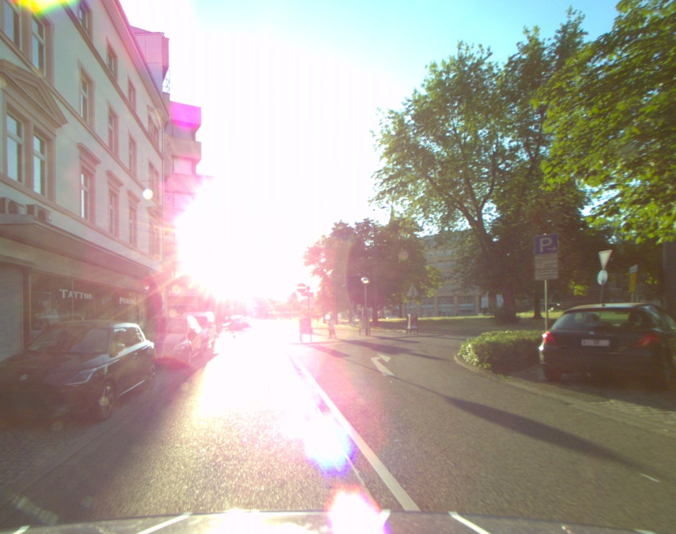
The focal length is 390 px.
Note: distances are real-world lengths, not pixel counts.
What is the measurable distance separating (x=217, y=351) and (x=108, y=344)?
441 inches

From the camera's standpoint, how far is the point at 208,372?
417 inches

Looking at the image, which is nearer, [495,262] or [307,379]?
[307,379]

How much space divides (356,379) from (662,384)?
5270 millimetres

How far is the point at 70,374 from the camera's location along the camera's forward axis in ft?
15.2

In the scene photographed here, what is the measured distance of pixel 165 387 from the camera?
326 inches

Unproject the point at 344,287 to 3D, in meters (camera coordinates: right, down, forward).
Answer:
(0.24, 3.22, 59.06)

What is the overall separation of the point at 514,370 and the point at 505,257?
79.5 feet

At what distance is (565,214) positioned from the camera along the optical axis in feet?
118

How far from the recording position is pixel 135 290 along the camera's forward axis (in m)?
18.3

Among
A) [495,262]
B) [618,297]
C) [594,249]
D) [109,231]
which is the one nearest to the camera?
[109,231]

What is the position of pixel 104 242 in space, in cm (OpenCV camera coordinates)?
(-1014, -114, 1520)

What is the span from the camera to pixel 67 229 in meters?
12.2

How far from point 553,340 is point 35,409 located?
29.2ft

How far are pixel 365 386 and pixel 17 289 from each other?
9.79m

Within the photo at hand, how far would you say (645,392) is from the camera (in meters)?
7.83

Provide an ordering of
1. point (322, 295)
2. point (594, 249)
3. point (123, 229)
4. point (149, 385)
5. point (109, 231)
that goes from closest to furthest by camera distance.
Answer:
point (149, 385), point (109, 231), point (123, 229), point (594, 249), point (322, 295)

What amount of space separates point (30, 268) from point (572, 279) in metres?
42.1

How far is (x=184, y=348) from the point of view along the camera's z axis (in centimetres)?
1055

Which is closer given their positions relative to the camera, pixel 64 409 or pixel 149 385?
pixel 64 409

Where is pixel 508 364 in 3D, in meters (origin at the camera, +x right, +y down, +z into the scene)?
(3.94, 2.43, 10.19)

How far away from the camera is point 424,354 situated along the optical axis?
14612 mm

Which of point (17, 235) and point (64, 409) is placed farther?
point (17, 235)
